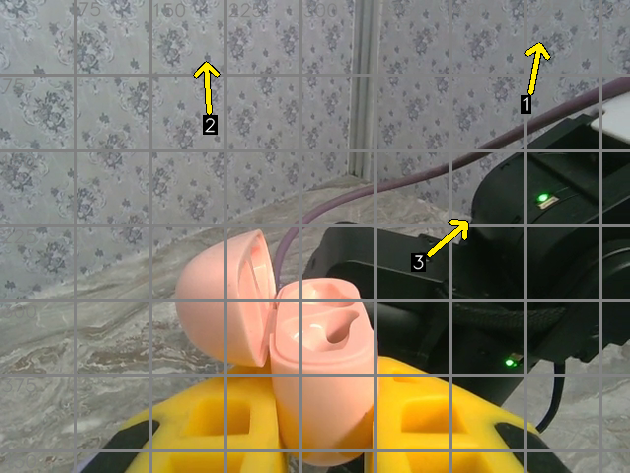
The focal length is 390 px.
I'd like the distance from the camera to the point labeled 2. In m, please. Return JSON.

{"estimate_m": 0.611}

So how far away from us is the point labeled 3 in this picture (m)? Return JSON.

{"estimate_m": 0.716}

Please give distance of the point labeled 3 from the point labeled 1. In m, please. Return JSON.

{"estimate_m": 0.313}

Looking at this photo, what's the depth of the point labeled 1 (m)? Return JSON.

{"estimate_m": 0.620}

